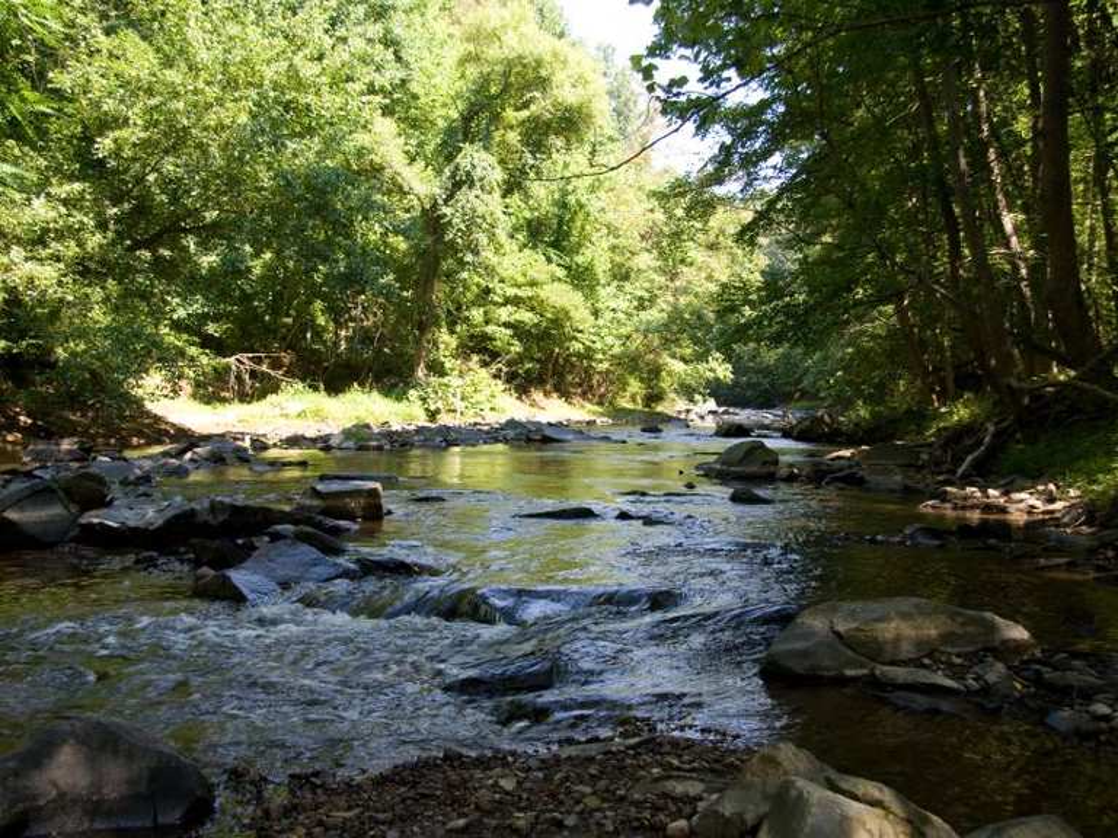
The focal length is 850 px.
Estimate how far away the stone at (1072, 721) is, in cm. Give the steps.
Edge pixels: (1044, 719), (1107, 723)
Physical size ≈ 29.0 cm
Size in the image = √((1107 − 1044)² + (723 − 719)²) = 63 px
Distance from the camera = focal length × physical size ÷ size in the image = 850 × 29.0 ÷ 63 = 391.3 cm
